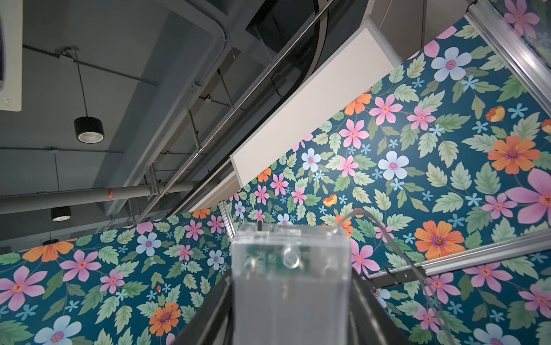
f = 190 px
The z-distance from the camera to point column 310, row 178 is 31.0 inches.
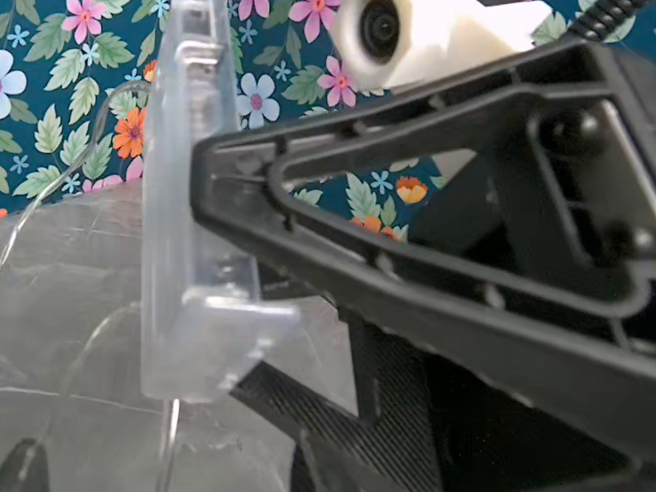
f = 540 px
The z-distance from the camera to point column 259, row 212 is 3.7 inches.
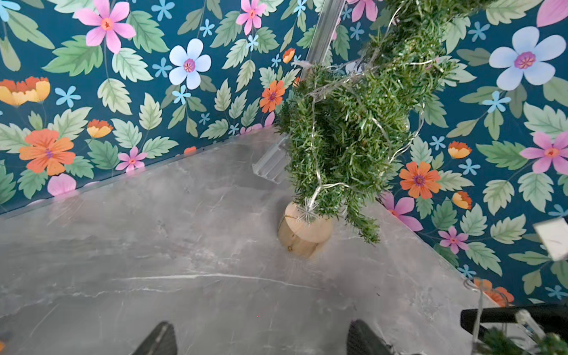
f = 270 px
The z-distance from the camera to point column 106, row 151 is 19.3 inches.
